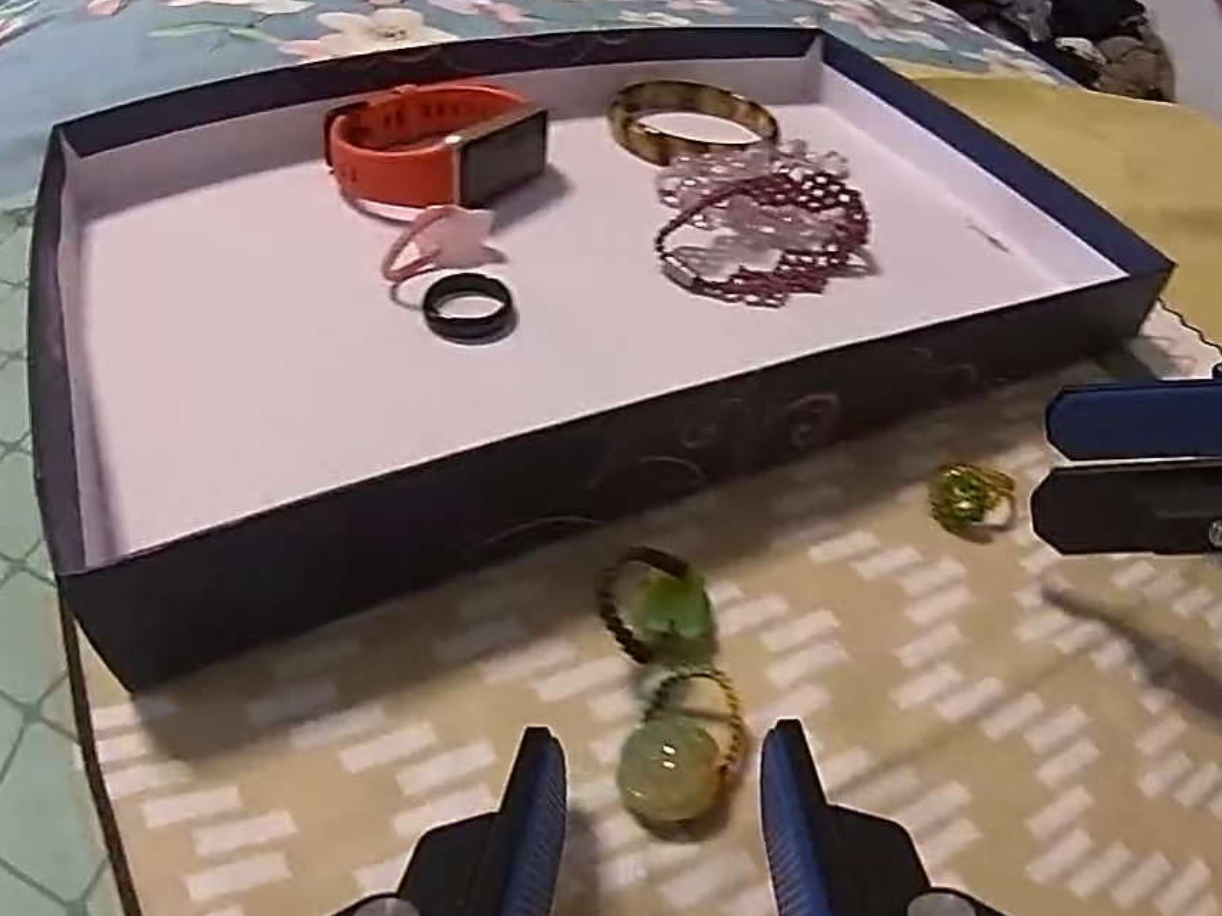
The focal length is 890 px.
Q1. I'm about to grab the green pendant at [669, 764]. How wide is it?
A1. 1.6 centimeters

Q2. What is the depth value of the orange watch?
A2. 22.2 centimeters

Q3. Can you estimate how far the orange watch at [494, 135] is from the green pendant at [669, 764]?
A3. 17.5 centimeters

